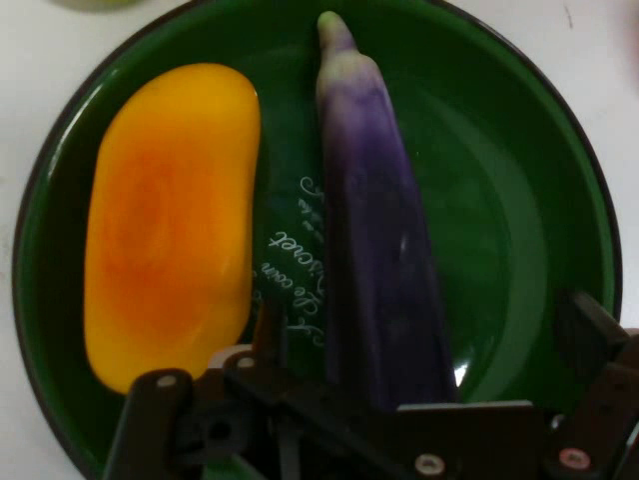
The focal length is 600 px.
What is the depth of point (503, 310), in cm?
26.5
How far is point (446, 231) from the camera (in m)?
0.266
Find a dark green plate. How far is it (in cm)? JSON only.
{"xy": [518, 200], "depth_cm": 26.7}
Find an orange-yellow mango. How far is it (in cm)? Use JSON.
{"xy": [169, 221], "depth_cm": 21.4}
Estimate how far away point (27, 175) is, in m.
0.257
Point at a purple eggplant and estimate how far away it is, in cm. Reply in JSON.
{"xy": [378, 250], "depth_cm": 21.2}
